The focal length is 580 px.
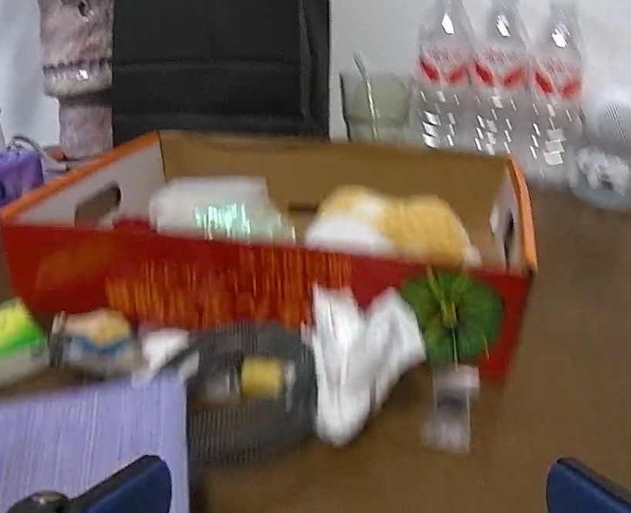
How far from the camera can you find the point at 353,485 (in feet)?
0.767

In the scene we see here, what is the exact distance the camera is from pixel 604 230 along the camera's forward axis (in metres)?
0.513

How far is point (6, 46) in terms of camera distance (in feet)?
2.859

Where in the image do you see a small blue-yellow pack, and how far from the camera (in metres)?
(95,344), 0.298 metres

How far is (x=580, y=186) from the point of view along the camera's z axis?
61.0cm

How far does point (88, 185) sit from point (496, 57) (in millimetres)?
437

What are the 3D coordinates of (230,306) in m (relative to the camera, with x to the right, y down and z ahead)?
(-0.047, 0.027, 0.315)

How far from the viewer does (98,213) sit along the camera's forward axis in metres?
0.454

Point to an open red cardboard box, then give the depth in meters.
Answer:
(265, 282), 0.303 meters

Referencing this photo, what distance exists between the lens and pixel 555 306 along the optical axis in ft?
1.235

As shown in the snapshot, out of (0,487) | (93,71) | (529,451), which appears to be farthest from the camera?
(93,71)

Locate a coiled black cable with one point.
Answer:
(251, 393)

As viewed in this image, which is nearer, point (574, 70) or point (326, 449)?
point (326, 449)

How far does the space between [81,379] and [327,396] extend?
150 millimetres

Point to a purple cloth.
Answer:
[86,448]

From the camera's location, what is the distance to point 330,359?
249 millimetres

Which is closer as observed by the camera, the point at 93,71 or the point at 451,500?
the point at 451,500

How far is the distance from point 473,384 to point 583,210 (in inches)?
14.41

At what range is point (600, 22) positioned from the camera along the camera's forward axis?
574 mm

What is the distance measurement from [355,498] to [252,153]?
0.360 meters

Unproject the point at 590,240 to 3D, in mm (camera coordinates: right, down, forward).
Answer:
(252, -19, 491)
